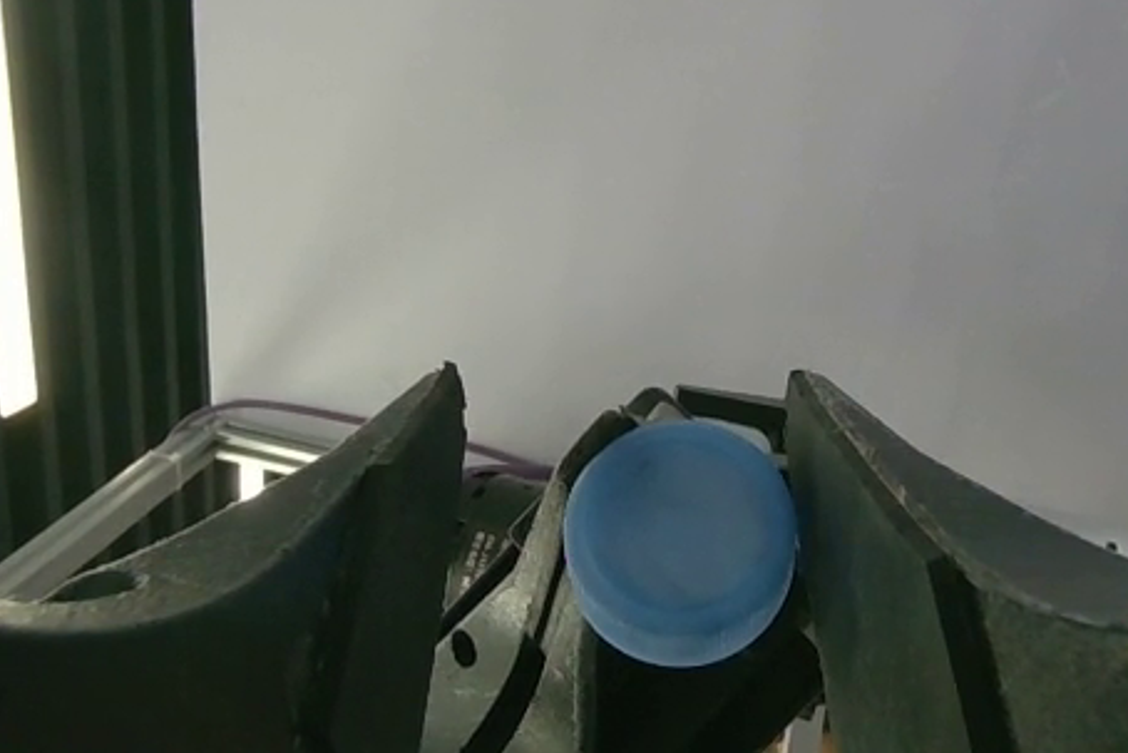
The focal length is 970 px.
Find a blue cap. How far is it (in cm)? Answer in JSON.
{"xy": [679, 513], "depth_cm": 13.0}
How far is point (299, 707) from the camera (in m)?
0.075
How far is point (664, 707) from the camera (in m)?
0.199
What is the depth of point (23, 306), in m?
1.926
